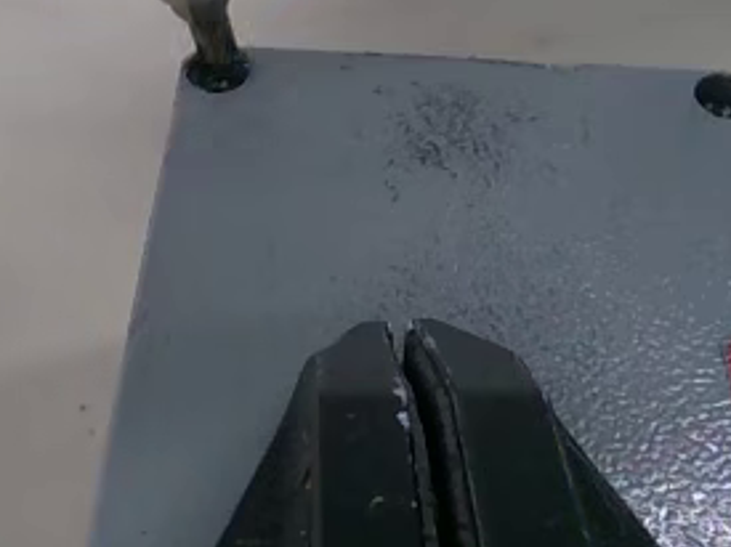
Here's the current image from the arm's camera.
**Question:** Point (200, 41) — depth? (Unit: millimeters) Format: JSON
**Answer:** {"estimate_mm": 125}

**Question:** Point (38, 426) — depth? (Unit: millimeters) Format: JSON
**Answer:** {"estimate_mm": 163}

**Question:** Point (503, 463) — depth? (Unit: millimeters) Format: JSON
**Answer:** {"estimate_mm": 77}

